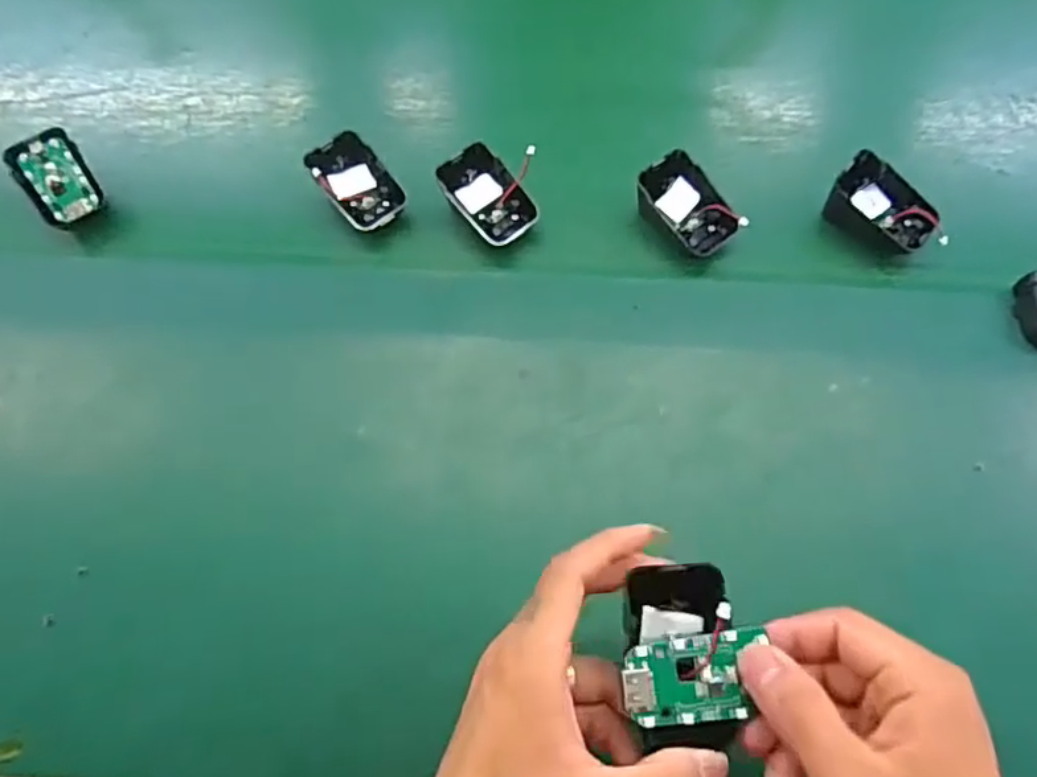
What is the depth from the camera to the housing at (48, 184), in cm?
52.6
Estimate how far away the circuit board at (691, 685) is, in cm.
29.7
